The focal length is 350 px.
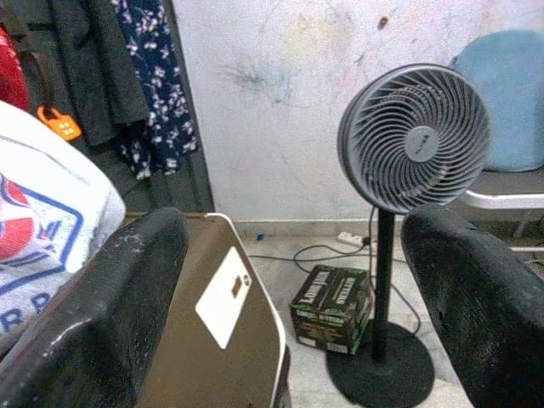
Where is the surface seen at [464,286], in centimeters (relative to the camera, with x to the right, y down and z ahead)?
(3.9, 1.7, 7.1)

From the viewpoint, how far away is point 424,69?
585mm

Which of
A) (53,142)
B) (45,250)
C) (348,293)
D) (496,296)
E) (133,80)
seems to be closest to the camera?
(496,296)

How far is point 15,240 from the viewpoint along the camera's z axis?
9.68 inches

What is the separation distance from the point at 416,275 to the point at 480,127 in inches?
25.12

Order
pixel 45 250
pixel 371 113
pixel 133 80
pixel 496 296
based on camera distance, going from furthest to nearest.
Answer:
1. pixel 133 80
2. pixel 371 113
3. pixel 45 250
4. pixel 496 296

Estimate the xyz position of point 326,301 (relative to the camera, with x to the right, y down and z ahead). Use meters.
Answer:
(0.151, 0.286, 1.008)

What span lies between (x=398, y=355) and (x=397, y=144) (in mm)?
658

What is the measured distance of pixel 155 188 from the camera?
1.120 meters

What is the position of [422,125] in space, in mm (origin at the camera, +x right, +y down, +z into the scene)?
(256, -135, 603)

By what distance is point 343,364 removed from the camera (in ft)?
3.175

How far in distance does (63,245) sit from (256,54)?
3.855ft

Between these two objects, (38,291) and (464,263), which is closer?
(464,263)

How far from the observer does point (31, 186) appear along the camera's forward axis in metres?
0.291

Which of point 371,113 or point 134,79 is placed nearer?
point 371,113

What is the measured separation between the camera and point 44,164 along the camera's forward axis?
0.317 meters

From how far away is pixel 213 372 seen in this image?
11.88 inches

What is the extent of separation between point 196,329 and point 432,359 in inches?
35.64

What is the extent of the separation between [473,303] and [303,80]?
133.4cm

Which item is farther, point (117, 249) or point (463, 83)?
point (463, 83)

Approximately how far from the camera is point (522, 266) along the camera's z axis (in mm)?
65

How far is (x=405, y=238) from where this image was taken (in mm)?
103

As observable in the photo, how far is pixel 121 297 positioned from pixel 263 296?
1.250 feet
